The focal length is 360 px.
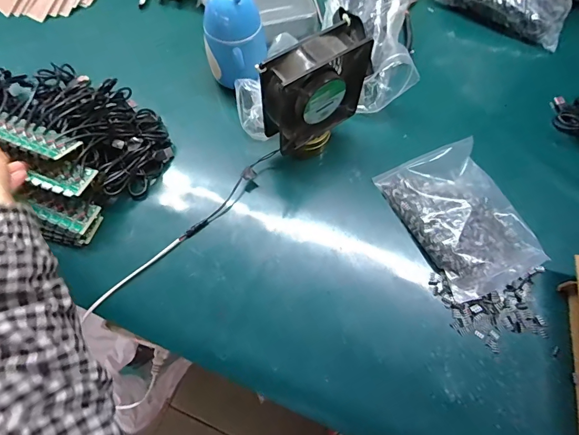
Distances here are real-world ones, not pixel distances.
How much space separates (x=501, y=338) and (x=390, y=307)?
4.81 inches

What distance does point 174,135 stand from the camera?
0.583 meters

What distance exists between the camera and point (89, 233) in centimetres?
43.8

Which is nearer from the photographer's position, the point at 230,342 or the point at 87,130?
the point at 230,342

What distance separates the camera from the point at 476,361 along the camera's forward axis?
1.257 ft

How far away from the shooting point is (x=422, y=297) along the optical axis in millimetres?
410

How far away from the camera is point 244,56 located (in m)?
0.480

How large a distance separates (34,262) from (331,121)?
1.151 ft

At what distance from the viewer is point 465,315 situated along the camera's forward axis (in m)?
0.401

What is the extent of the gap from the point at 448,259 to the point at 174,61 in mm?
497

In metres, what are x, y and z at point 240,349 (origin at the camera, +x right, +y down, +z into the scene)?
(-0.052, 0.139, 0.381)

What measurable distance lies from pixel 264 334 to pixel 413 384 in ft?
0.539

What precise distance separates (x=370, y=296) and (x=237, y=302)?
14.9cm

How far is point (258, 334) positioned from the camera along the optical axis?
39.0 cm

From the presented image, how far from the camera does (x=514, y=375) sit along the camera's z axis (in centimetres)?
37.7

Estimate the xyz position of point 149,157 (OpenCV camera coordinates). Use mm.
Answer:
(-181, -78, 466)

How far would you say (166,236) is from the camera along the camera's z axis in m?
0.443

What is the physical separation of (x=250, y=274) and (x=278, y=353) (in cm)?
9.2

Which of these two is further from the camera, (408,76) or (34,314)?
(408,76)

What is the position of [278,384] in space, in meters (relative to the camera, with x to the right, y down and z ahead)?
(-0.011, 0.171, 0.371)

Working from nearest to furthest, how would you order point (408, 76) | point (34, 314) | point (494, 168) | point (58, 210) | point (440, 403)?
point (34, 314) → point (440, 403) → point (58, 210) → point (408, 76) → point (494, 168)

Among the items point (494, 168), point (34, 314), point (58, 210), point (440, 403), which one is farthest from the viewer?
point (494, 168)
